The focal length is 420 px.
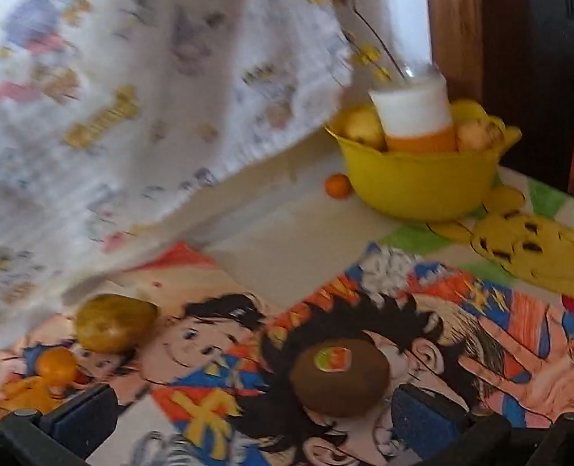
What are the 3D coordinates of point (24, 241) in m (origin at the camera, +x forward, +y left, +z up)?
(0.282, 0.202, -0.001)

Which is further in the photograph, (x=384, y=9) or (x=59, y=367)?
(x=384, y=9)

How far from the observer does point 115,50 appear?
28.4cm

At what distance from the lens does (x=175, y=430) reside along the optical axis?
0.26 metres

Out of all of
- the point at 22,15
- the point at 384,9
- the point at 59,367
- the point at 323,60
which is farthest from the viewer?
the point at 384,9

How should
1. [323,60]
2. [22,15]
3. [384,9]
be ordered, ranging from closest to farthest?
[22,15] → [323,60] → [384,9]

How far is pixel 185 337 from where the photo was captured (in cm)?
35.2

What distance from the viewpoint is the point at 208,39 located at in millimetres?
376

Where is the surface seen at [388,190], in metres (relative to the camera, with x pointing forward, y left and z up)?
(0.431, -0.105, 0.045)

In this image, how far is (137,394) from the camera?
0.30 metres

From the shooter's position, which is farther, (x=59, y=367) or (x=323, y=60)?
(x=323, y=60)

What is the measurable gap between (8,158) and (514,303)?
0.40m

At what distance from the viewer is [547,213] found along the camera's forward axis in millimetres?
449

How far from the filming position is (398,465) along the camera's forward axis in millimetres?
219

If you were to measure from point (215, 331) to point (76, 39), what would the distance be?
26.4cm

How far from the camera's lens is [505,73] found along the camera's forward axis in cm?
55.7

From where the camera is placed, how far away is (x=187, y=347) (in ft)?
1.12

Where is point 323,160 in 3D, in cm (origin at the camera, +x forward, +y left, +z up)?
(55.4, -4.8, 9.6)

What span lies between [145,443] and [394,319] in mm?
222

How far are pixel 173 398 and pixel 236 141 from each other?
25.9cm

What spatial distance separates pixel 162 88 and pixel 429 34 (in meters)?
0.39

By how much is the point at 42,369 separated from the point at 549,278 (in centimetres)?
46.8

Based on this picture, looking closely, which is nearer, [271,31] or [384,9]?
[271,31]
